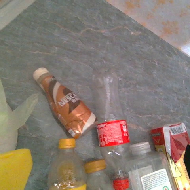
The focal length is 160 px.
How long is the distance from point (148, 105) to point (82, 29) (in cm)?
26.9

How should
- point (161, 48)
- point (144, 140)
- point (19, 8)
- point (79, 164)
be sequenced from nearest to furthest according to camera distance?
point (79, 164)
point (144, 140)
point (19, 8)
point (161, 48)

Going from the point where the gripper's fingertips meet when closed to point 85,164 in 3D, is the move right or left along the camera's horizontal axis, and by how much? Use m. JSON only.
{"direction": "left", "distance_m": 0.024}

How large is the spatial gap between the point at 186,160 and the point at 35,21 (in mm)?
434

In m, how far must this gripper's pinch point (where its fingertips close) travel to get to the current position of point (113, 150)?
0.206

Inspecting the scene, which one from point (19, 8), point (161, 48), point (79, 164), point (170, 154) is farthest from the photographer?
point (161, 48)

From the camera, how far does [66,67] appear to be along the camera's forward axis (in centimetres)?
38.0

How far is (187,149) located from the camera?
8.6 cm

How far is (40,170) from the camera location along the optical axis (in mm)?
299

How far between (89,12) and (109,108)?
30.5 cm

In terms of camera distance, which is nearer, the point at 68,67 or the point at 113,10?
the point at 68,67

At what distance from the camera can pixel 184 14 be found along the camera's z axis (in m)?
0.409

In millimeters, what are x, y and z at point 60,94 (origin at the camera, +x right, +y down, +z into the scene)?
(-66, 0, 300)

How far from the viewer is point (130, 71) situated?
0.419 meters

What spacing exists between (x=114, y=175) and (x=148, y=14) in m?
0.451

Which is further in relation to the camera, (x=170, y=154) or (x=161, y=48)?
(x=161, y=48)

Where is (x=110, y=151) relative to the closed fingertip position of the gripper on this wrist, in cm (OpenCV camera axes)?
(2.1, 7.1, 19.4)

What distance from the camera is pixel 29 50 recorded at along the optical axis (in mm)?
373

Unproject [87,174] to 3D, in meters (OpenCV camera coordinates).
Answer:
(-0.013, 0.143, 0.279)

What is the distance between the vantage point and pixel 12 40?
37.1cm

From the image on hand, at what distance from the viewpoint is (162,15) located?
0.442 m

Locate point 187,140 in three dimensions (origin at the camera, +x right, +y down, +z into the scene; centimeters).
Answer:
(19.8, 9.6, 31.8)

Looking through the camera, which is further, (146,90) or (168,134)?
(146,90)

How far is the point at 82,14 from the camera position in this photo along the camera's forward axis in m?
0.442

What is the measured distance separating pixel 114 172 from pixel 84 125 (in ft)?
0.353

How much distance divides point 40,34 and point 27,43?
4.1 centimetres

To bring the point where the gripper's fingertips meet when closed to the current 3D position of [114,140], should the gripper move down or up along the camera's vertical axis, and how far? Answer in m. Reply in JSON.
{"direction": "down", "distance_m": 0.050}
